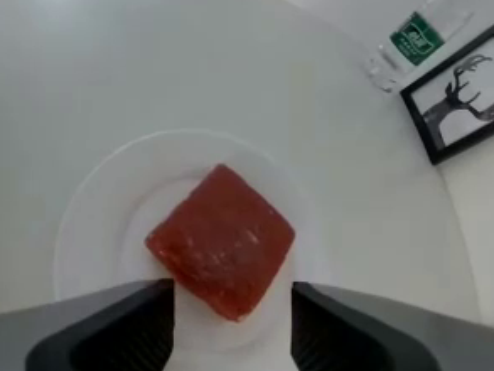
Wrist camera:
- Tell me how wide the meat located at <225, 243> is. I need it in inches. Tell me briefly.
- Measured across, the meat located at <225, 243> comes to 2.3 in.
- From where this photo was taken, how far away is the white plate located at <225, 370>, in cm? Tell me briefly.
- The range from the camera to the white plate located at <225, 370> is 10.5 cm.
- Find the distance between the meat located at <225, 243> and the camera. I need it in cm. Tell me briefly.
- The z-distance from the camera to the meat located at <225, 243> is 11.9 cm.
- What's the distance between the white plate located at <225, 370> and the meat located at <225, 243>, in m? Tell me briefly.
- Straight-line distance, the white plate located at <225, 370> to the meat located at <225, 243>: 0.065 m.
